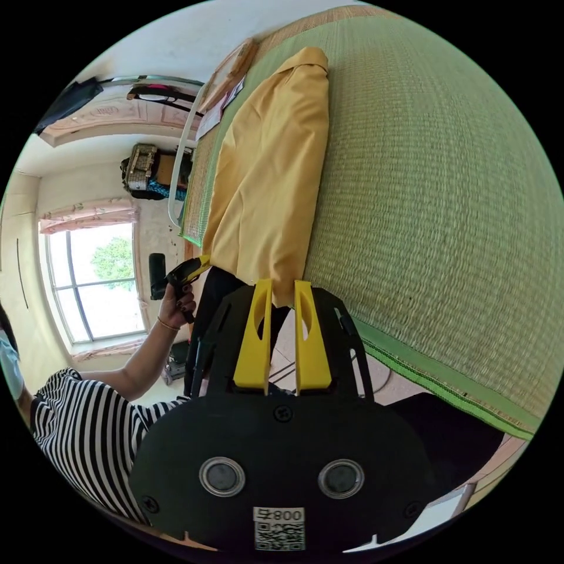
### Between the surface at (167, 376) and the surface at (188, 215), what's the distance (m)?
3.09 m

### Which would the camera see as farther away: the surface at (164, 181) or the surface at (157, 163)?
The surface at (164, 181)

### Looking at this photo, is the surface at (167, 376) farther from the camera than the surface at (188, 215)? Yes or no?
Yes

